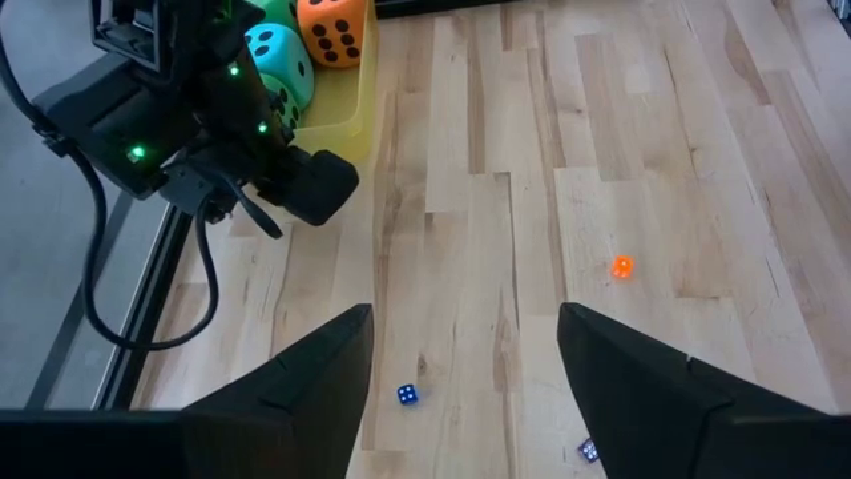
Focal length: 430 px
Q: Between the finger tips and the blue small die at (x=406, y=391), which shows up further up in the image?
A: the finger tips
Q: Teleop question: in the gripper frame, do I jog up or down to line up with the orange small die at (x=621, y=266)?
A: down
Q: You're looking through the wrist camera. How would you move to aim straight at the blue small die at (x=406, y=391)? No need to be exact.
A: left by 3 centimetres / down by 18 centimetres
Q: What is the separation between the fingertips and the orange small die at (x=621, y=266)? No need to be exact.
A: roughly 30 centimetres
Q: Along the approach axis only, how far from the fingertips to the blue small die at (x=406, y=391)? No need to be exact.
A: roughly 19 centimetres
